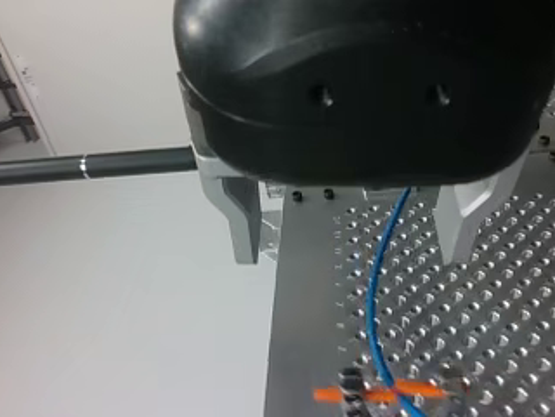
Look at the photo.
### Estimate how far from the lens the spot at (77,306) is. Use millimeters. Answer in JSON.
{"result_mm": 1444}

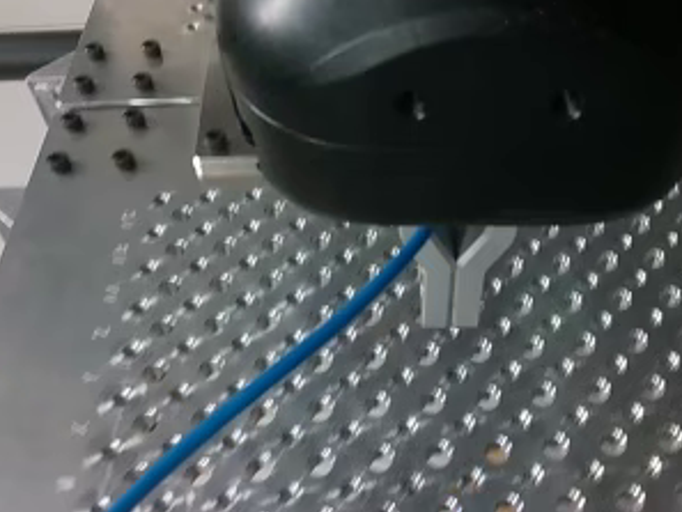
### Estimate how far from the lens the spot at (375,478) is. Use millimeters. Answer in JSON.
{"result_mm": 228}

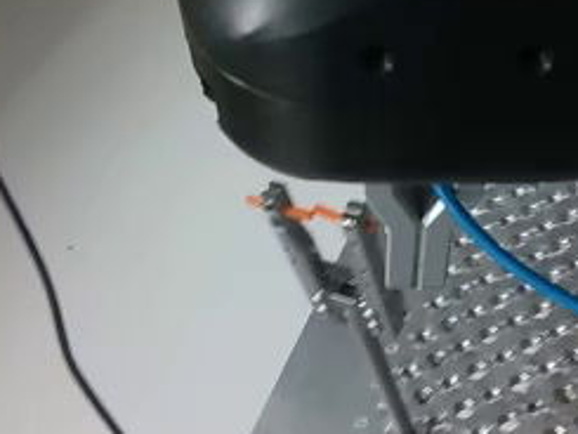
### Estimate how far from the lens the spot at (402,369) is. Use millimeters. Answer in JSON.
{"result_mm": 336}

